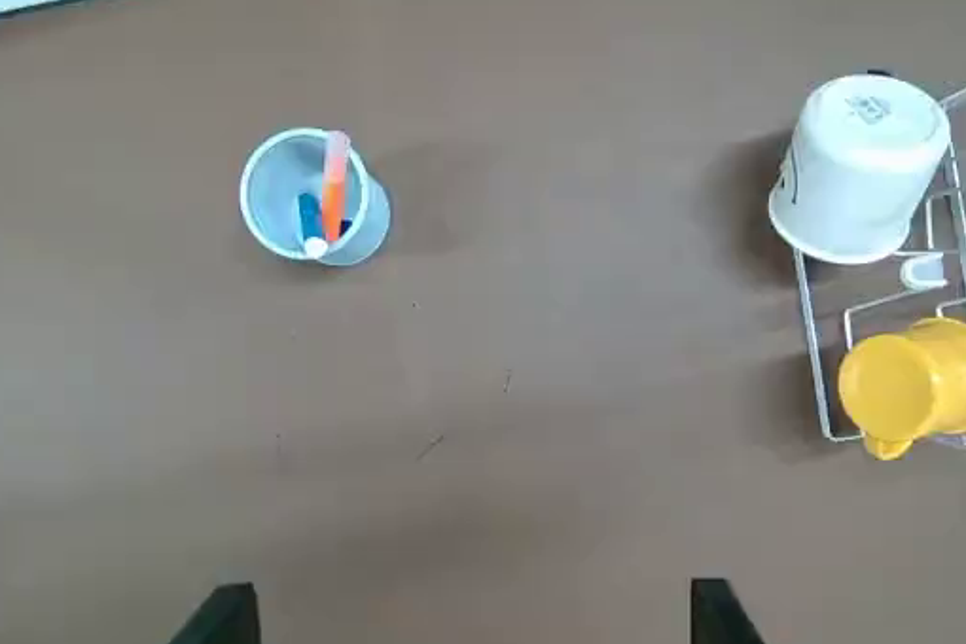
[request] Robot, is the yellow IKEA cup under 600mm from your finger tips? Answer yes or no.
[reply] yes
